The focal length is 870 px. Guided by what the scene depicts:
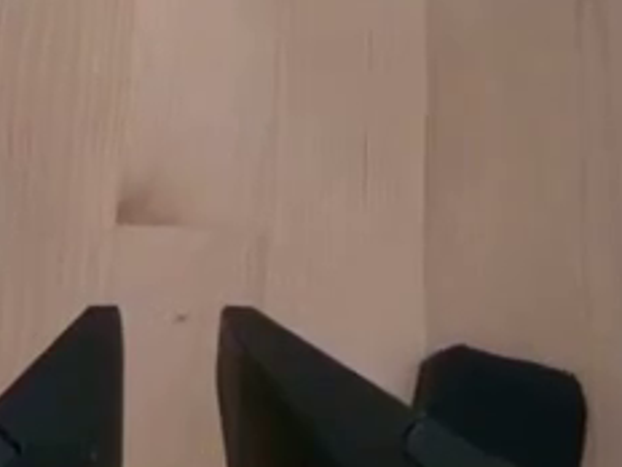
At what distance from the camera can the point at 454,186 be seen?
0.285 m

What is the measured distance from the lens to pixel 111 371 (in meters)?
0.085

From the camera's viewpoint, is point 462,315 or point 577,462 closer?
point 577,462

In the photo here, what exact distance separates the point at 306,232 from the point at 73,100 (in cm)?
8.7

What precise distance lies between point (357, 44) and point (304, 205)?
0.187 ft

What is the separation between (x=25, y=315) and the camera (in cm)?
25.8

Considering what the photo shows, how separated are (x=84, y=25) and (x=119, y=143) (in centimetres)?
4.4

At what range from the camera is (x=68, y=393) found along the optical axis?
0.076m

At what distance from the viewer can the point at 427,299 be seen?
0.276 meters

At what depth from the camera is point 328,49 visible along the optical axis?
0.289 meters

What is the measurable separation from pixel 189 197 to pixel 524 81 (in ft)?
0.368

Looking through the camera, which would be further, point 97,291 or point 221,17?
point 221,17

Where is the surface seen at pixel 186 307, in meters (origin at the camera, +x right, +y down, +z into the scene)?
(-0.039, 0.023, 0.265)

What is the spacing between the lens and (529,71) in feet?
0.970

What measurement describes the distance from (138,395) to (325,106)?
0.359 ft

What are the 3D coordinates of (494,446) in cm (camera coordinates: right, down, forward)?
(4.6, 5.6, 24.7)

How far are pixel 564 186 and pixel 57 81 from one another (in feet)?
0.533

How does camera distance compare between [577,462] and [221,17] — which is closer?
[577,462]

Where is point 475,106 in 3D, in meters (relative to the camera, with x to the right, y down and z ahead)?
(0.049, -0.040, 0.291)

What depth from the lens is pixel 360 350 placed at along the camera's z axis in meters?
0.270

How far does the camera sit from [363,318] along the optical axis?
272mm
